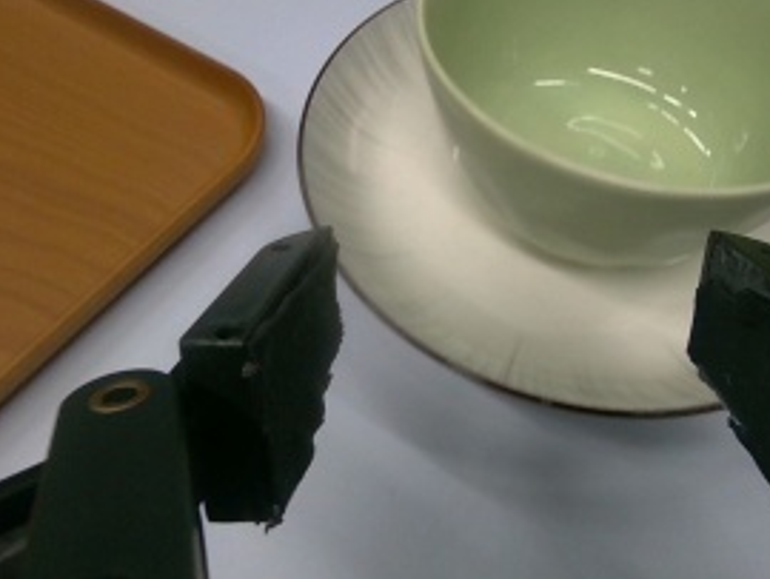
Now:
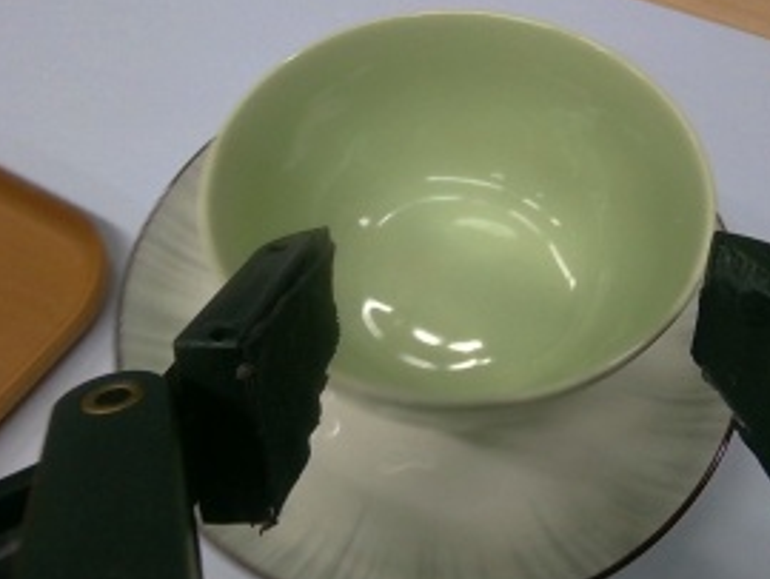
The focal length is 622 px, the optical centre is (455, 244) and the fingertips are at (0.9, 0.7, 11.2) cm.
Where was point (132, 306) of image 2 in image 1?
[311, 145]
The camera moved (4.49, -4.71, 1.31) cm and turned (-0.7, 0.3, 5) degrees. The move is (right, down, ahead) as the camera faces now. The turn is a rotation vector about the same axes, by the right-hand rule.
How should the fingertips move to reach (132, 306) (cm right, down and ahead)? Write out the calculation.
Same point in image 1: (311, 145)
Lens distortion: small
Without the rotation = (311, 145) rotated by (0.7, -0.3, -5) degrees = (299, 150)
Parallax in x = 299 - 132 = 167 px
Pixels from centre = 299 - 455 = -156 px
Depth = (focal length * move right - pixels from centre * move ahead) / parallax = (622 * 4.49 - (-156) * 1.31) / 167 = (2792.78 - (-204.36)) / 167 = 2997.14 / 167 = 17.9 cm
Right of the camera = (x - centre x) * depth / focal length = (132 - 455) * 17.9 / 622 = -9.3 cm
Down from the camera = (y - centre y) * depth / focal length = (306 - 244) * 17.9 / 622 = 1.8 cm
Offset = (right, down, depth) - fingertips = (-9.3, 1.8, 17.9) - (0.9, 0.7, 11.2) = (-10.2, 1.1, 6.7) cm
If I closed now, would that point be between the fingertips? no
